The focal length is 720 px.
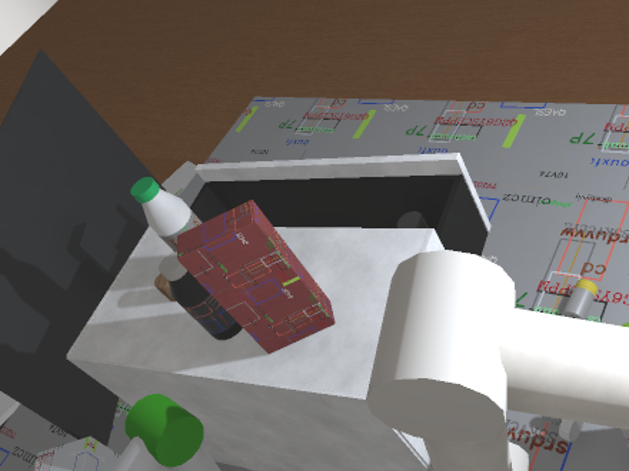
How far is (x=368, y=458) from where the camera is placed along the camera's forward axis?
2.903 ft

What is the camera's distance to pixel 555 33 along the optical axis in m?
2.694

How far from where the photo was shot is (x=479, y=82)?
2709mm

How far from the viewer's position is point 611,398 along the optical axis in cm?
50.2

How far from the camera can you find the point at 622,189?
45.32 inches

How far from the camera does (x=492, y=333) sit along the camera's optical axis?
20.05 inches

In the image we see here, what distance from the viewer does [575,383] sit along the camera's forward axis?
50.3 cm

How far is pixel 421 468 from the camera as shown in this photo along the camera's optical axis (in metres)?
0.844

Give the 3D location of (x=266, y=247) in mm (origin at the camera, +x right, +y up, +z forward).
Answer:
(-46, -12, 720)

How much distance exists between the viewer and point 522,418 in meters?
0.976
